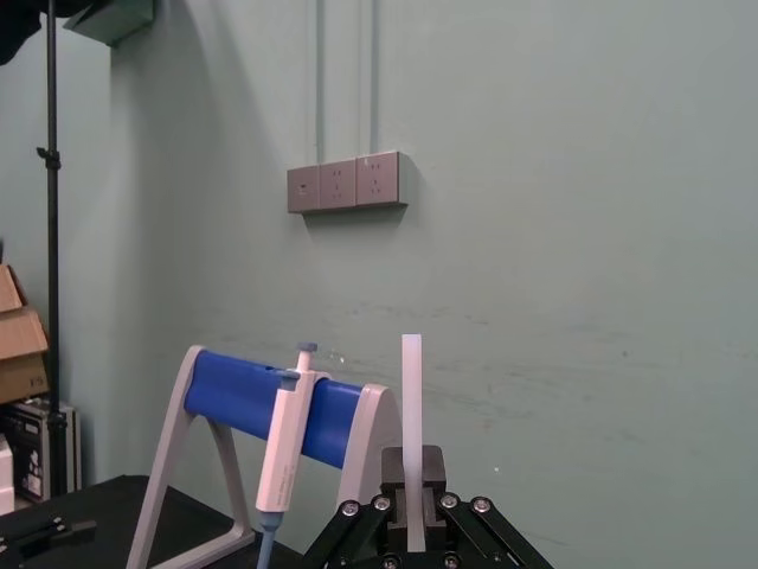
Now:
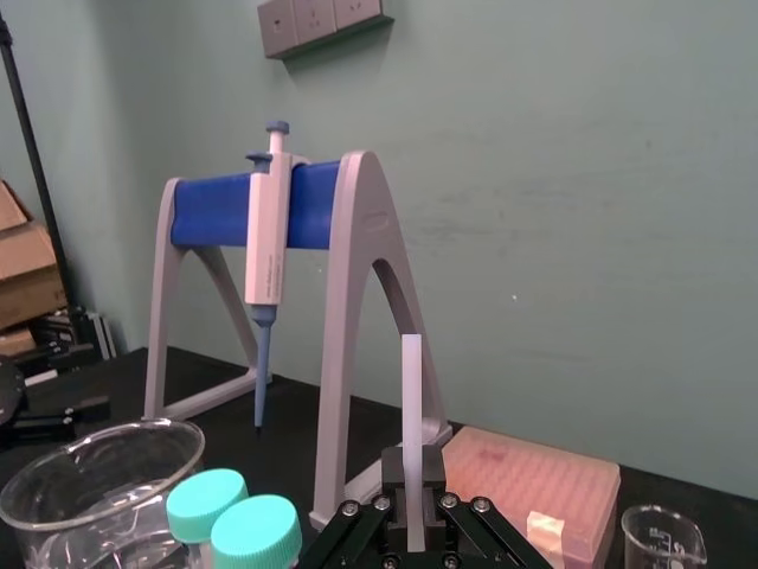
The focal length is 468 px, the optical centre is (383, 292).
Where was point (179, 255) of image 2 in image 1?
[189, 417]
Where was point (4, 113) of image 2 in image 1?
[26, 201]
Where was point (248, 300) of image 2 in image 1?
[259, 505]
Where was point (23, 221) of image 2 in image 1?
[18, 305]
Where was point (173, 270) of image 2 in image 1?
[180, 435]
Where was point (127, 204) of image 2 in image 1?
[127, 306]
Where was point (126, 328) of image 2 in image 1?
[96, 427]
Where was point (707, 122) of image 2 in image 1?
[676, 346]
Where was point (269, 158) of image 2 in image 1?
[297, 377]
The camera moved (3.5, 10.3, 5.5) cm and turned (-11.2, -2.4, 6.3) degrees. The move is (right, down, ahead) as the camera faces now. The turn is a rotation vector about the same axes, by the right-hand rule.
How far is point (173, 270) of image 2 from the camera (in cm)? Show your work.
Same point in image 1: (180, 435)
Lens distortion: small
Without the rotation = (180, 435) rotated by (11.2, 2.4, -6.3) degrees = (222, 357)
Parallax in y = 357 − 270 = 87 px
Pixels from centre = 357 − 292 = 65 px
Depth = (focal length × move down − pixels from centre × move ahead) ÷ parallax = (468 × 10.3 − 65 × 5.5) ÷ 87 = (4820.4 − 357.5) ÷ 87 = 4462.9 ÷ 87 = 51.3 cm
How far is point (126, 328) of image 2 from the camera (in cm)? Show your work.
Same point in image 1: (96, 427)
Lens distortion: small
Without the rotation = (96, 427) rotated by (11.2, 2.4, -6.3) degrees = (144, 358)
Parallax in y = 358 − 328 = 30 px
Pixels from centre = 358 − 292 = 66 px
Depth = (focal length × move down − pixels from centre × move ahead) ÷ parallax = (468 × 10.3 − 66 × 5.5) ÷ 30 = (4820.4 − 363) ÷ 30 = 4457.4 ÷ 30 = 148.6 cm
